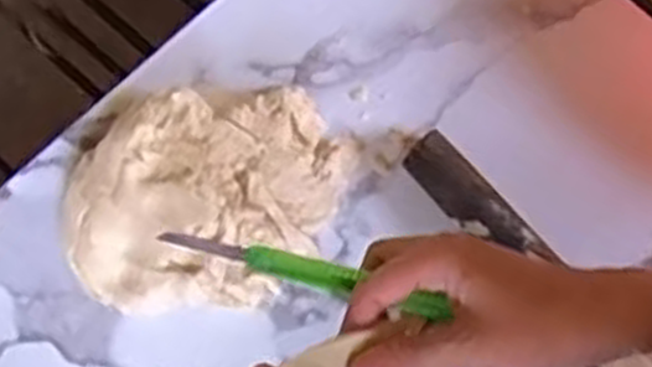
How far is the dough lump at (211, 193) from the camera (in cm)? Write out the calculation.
Edge pixels: (63, 186), (355, 184)
Physical size across the view ≈ 19.5 cm
Size in pixels = sqrt((355 - 63)^2 + (186 - 184)^2) = 292 px
Focal length ≈ 980 px
Depth = focal length * physical size / size in pixels = 980 * 19.5 / 292 = 65.4 cm
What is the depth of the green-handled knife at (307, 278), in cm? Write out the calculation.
Edge pixels: (167, 233), (454, 315)
Physical size across the view ≈ 15.2 cm
Size in pixels = sqrt((454 - 167)^2 + (315 - 233)^2) = 298 px
Depth = focal length * physical size / size in pixels = 980 * 15.2 / 298 = 50.0 cm
